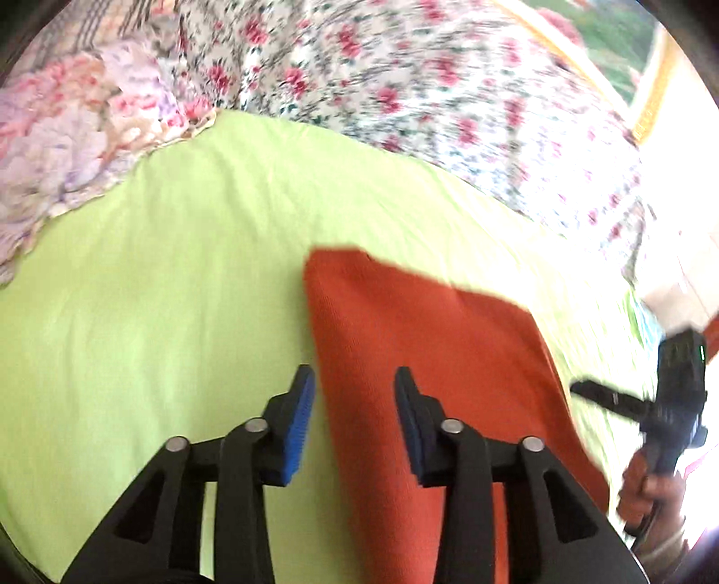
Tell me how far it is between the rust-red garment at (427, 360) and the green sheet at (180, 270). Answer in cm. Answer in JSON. {"estimate_cm": 21.5}
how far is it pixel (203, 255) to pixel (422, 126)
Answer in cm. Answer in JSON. {"estimate_cm": 37.8}
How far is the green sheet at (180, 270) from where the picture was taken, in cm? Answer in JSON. {"estimate_cm": 20.6}
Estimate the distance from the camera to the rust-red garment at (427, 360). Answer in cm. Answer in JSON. {"estimate_cm": 19.5}
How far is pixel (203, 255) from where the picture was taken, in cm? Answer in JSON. {"estimate_cm": 22.2}
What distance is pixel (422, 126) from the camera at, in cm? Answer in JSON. {"estimate_cm": 37.6}
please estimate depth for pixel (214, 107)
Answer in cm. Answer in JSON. {"estimate_cm": 32.9}
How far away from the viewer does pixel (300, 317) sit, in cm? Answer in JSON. {"estimate_cm": 22.3}
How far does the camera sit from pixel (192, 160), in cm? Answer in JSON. {"estimate_cm": 27.7}
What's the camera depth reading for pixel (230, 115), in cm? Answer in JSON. {"estimate_cm": 32.7}
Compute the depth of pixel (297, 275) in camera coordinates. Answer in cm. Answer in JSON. {"estimate_cm": 24.6}
